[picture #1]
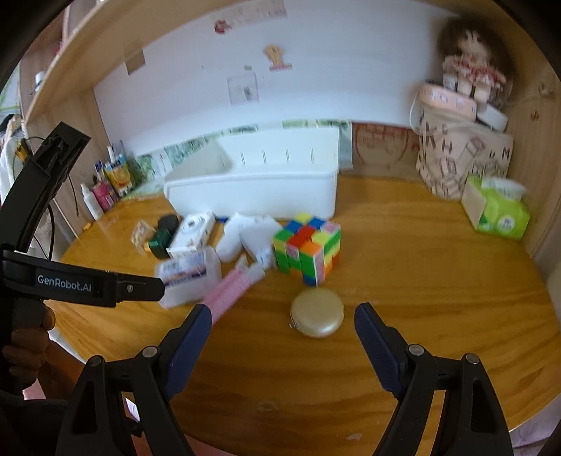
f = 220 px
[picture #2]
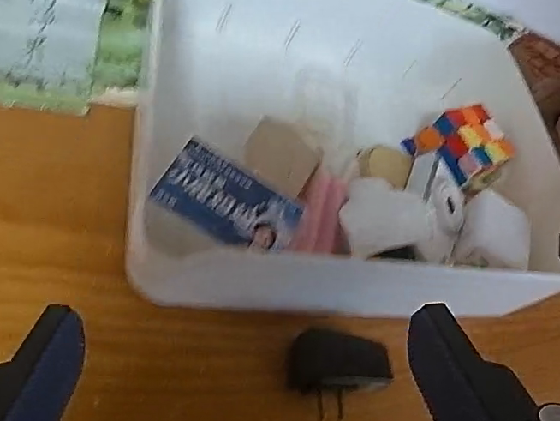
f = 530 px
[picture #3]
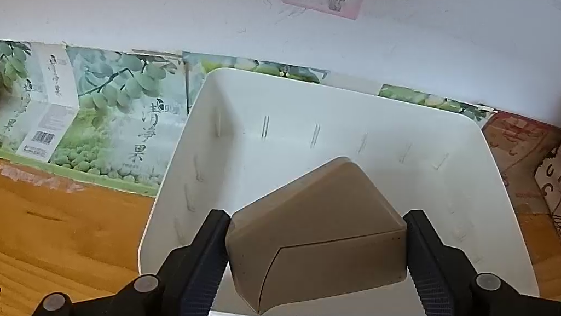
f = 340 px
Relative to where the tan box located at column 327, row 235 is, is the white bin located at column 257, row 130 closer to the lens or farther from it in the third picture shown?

farther

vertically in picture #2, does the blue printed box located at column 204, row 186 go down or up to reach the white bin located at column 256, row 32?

up

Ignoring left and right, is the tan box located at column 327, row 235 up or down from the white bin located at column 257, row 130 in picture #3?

down

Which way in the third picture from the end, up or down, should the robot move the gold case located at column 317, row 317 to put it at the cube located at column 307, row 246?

up

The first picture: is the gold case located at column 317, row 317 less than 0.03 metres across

no

